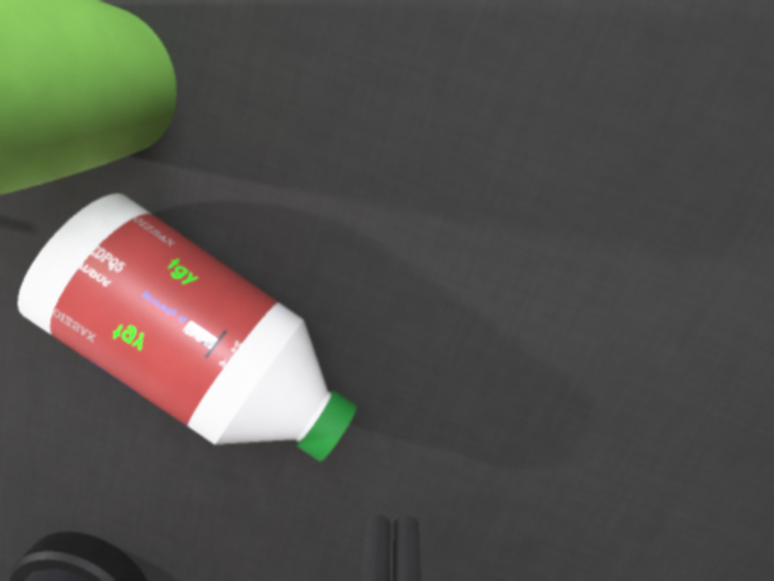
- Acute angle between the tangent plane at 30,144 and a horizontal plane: 89°
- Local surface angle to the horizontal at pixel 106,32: 87°
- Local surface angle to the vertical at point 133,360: 84°
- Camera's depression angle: 68°
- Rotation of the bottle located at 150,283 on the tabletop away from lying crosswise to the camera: 34°
